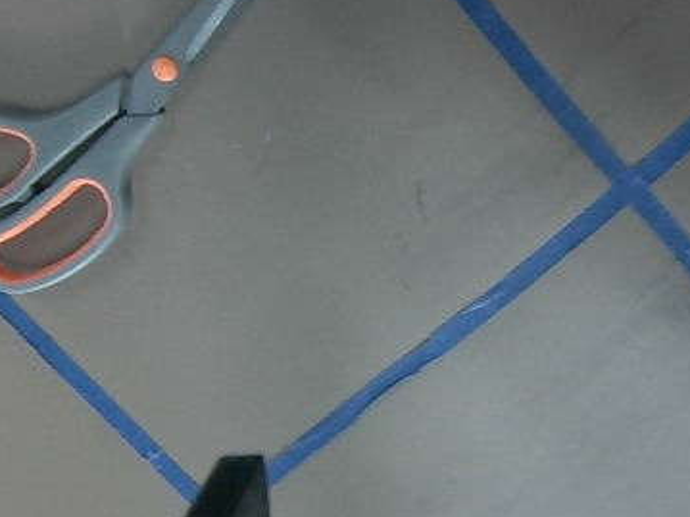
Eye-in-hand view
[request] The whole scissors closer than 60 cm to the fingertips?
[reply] yes
